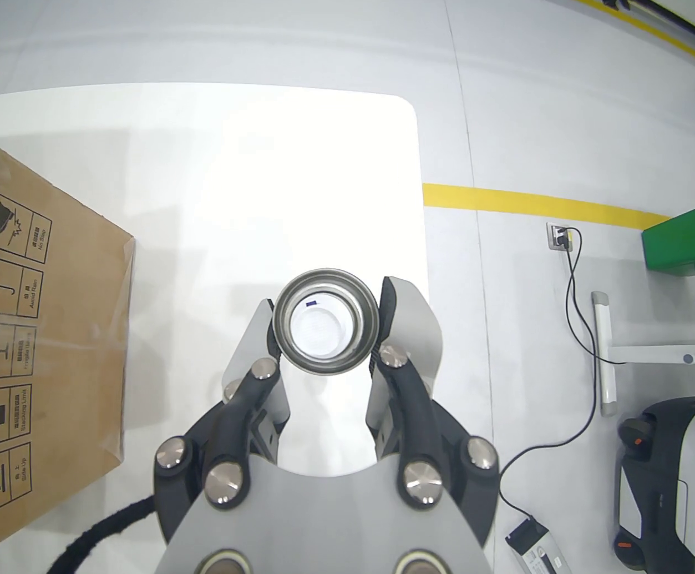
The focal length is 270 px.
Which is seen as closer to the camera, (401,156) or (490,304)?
(401,156)

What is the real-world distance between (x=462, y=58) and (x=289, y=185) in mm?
1473

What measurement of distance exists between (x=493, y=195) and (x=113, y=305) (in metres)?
1.23

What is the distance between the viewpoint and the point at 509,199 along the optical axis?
1.10 meters

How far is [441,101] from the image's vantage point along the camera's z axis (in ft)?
3.79

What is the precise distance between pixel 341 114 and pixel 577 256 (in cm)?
123.2

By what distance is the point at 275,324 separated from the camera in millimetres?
101

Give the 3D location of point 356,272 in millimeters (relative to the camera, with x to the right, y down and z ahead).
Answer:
(7, -12, 301)

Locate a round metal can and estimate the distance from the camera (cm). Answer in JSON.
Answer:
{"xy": [323, 327], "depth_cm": 10.4}

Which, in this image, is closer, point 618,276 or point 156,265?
point 156,265

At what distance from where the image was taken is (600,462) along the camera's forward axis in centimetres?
93.2

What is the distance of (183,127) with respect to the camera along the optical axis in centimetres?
29.9

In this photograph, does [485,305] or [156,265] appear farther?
[485,305]

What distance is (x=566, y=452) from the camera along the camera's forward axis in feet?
3.00

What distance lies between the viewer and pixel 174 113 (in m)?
0.30

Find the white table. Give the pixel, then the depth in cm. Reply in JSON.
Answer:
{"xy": [267, 160], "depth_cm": 30.7}

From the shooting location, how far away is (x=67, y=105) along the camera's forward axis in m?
0.28

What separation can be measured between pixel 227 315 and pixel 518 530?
1161 mm

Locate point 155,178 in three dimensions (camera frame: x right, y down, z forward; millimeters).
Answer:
(-219, -121, 285)
